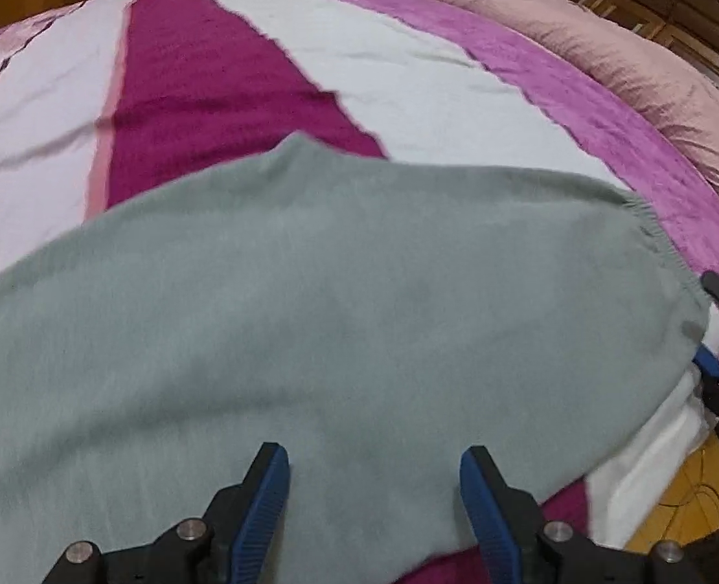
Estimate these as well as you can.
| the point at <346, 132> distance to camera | 0.271 m |
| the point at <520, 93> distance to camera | 0.448 m |
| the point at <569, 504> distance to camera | 0.132 m |
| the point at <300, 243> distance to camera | 0.180 m |
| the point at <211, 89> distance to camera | 0.296 m |
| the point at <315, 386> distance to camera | 0.138 m |
